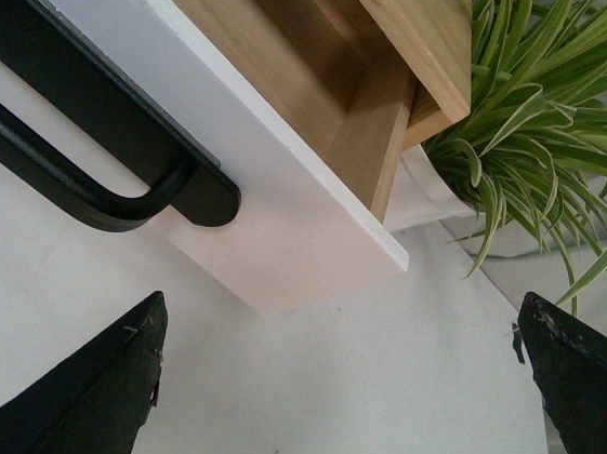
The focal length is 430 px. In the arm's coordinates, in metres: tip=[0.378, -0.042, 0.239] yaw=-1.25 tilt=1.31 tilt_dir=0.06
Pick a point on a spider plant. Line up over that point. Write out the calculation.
Spider plant: pixel (538, 106)
Where the gripper would land: (29, 433)
Error right in the picture ≈ 0.158 m
Error up in the picture ≈ 0.177 m
Picture right, in the arm's axes = (cos(yaw), sin(yaw)) = (cos(-1.25), sin(-1.25)) = (0.315, -0.949)
Picture up, in the arm's axes = (-sin(yaw), cos(yaw)) = (0.949, 0.315)
Move = error right * picture right + error up * picture up = 0.158 * (0.315, -0.949) + 0.177 * (0.949, 0.315) = (0.218, -0.094) m
Target = tip + move = (0.378, -0.042) + (0.218, -0.094) = (0.596, -0.136) m
Length of the move = sqrt(0.218^2 + (-0.094)^2) = 0.237 m
Lined up before the move (within 0.02 m)? 0.237 >= 0.02, so no
